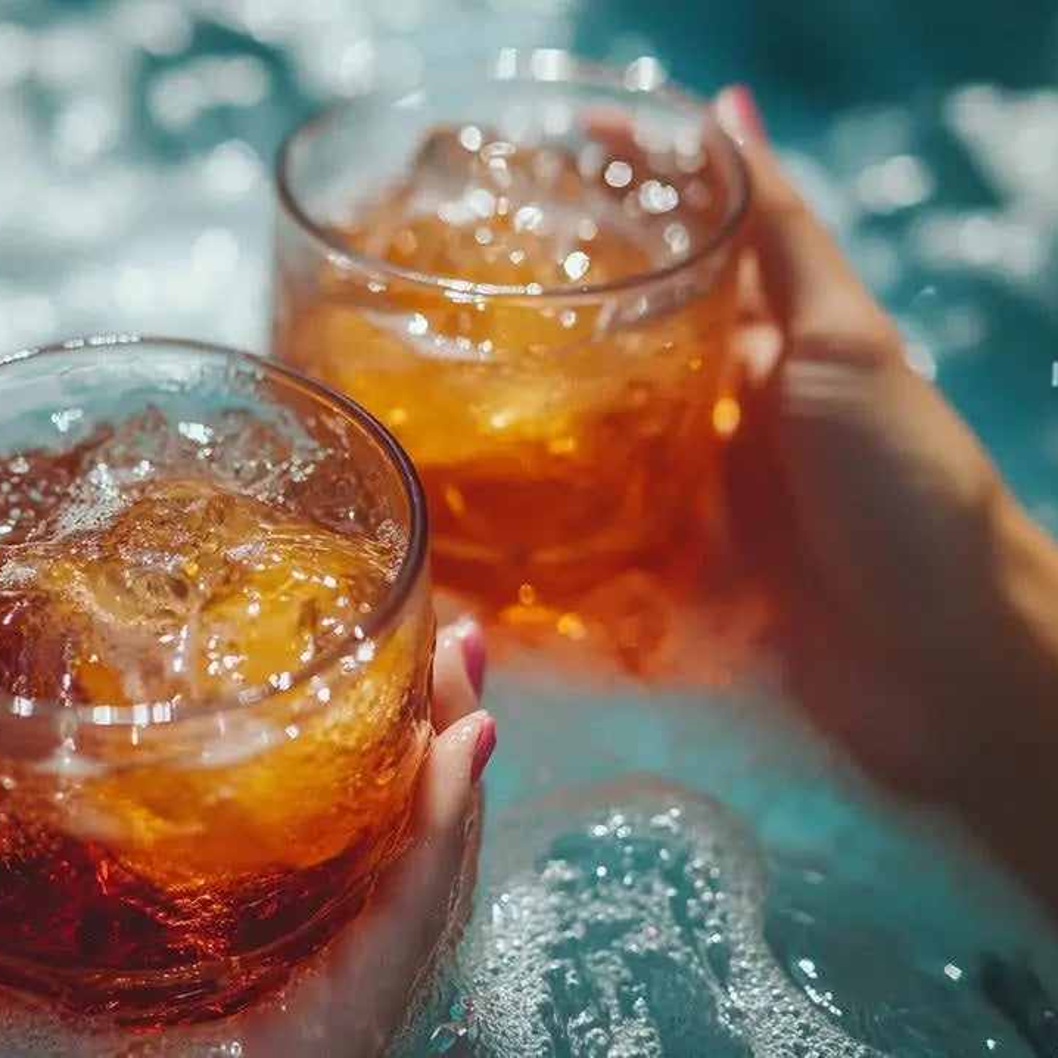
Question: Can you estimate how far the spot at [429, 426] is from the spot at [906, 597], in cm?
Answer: 9.5 cm

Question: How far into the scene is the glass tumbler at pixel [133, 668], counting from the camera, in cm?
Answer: 37.9 cm

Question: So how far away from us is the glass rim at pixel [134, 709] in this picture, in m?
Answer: 0.358 m

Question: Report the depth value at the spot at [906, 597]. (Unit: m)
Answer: 0.494 m

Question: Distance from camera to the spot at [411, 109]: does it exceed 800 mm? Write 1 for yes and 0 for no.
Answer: 0

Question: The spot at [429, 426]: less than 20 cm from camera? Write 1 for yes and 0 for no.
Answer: 0

